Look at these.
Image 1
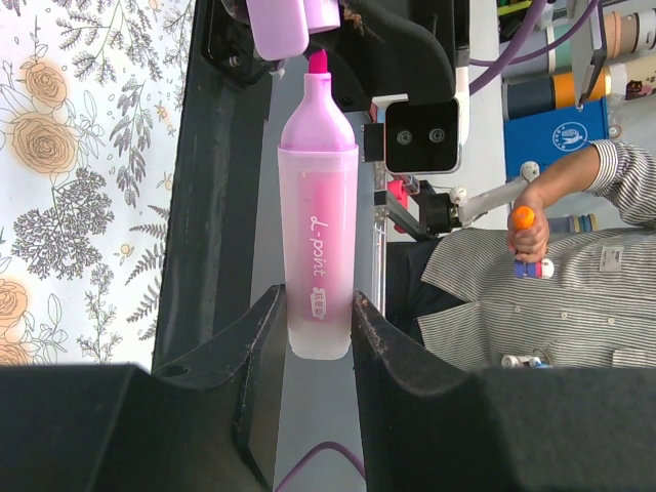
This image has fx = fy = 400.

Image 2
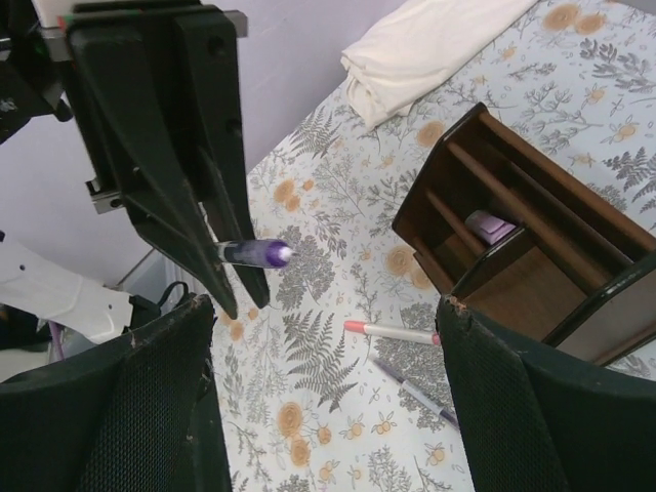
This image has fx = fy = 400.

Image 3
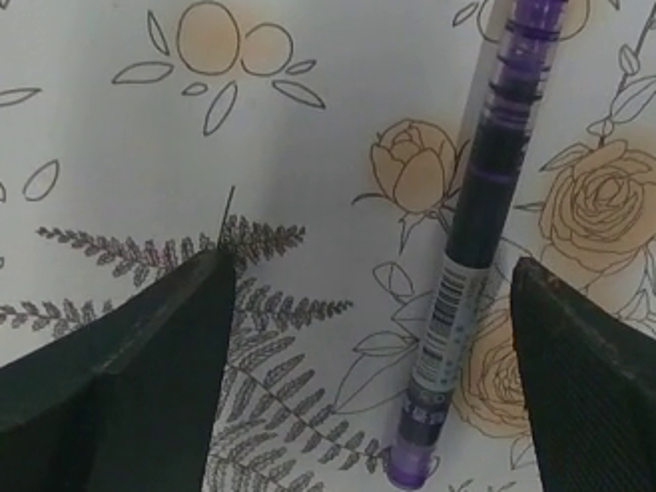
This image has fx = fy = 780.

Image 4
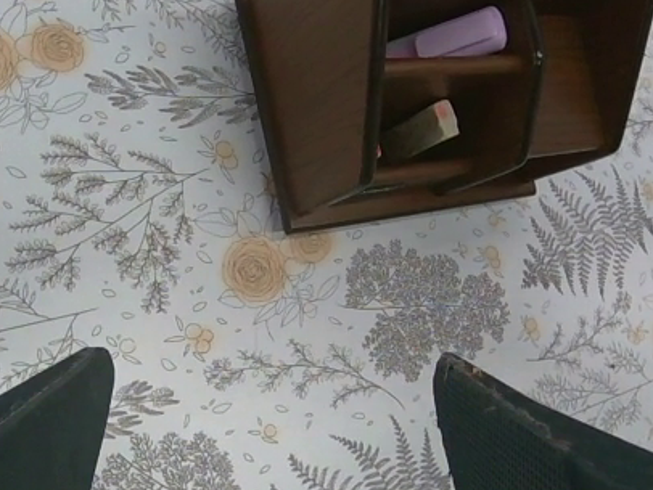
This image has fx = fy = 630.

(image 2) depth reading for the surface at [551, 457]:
0.073 m.
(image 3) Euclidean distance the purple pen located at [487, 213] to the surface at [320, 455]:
0.072 m.
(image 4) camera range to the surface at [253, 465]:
0.344 m.
